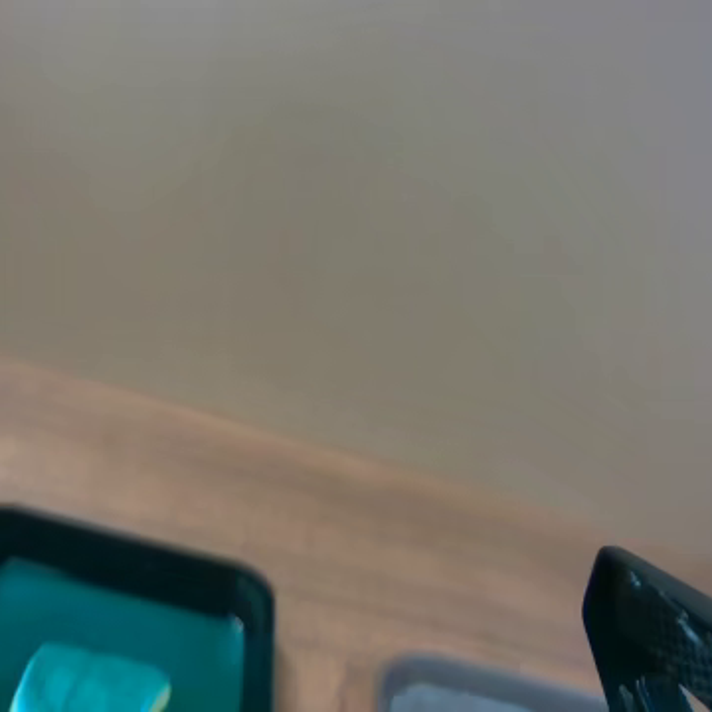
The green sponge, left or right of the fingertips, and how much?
Left 8.8 centimetres
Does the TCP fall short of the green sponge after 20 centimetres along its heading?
No
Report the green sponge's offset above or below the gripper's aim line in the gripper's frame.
Down 19.1 centimetres
